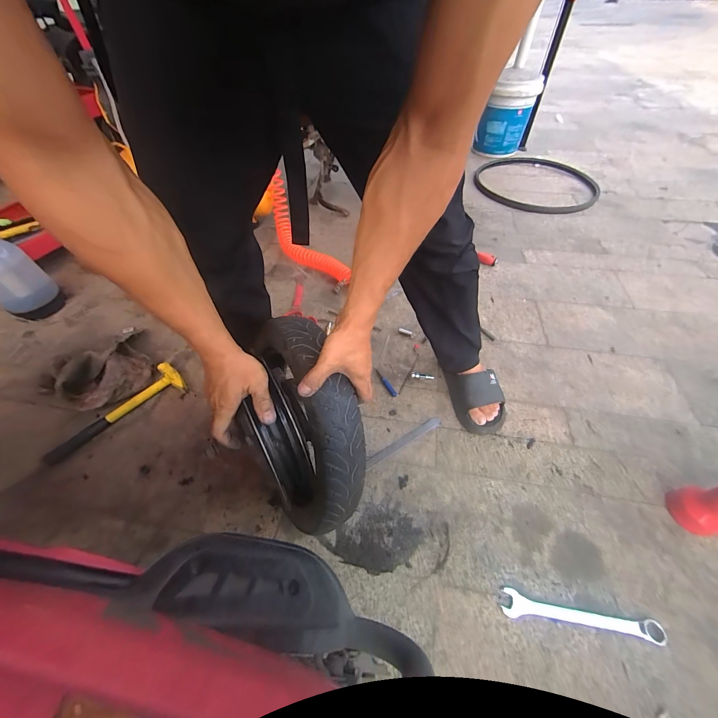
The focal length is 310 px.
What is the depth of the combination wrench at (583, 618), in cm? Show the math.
Edges: (500, 601), (667, 638)
Real size across the view ≈ 28.2 cm
Size in pixels = √((667 − 500)² + (638 − 601)²) = 171 px
Distance from the camera = focal length × real size ÷ size in pixels = 310 × 28.2 ÷ 171 = 51.1 cm
